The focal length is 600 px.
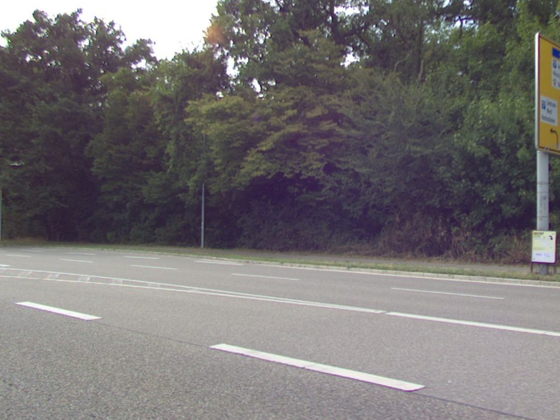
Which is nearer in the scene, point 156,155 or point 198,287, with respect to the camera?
point 198,287

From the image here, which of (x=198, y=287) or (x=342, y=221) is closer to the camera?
(x=198, y=287)

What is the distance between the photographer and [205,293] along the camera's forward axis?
13605 millimetres

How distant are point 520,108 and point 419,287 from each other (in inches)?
423

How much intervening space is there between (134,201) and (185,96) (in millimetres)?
12030

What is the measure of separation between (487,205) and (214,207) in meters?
20.4

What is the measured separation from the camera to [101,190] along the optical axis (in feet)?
159

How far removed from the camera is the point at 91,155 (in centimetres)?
4536

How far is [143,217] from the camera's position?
45.0m

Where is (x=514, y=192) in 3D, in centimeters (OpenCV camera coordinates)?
(908, -65, 2233)

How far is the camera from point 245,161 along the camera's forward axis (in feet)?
102

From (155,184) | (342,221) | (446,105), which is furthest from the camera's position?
(155,184)

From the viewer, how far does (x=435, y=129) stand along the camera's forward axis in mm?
23417

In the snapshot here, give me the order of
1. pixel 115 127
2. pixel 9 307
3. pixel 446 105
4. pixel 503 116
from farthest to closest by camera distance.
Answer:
pixel 115 127 → pixel 446 105 → pixel 503 116 → pixel 9 307

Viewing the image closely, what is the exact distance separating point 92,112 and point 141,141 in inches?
256

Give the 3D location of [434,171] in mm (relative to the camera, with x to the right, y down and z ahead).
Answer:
(6152, -1486, 23195)

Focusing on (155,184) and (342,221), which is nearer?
(342,221)

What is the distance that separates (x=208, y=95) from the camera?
34538mm

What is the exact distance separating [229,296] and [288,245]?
18.4 metres

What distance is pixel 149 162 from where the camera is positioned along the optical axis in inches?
1727

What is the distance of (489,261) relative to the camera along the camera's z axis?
21659mm

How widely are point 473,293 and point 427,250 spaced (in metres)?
12.2

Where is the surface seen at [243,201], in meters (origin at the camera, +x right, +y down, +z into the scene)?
(-2.24, -0.53, 37.96)
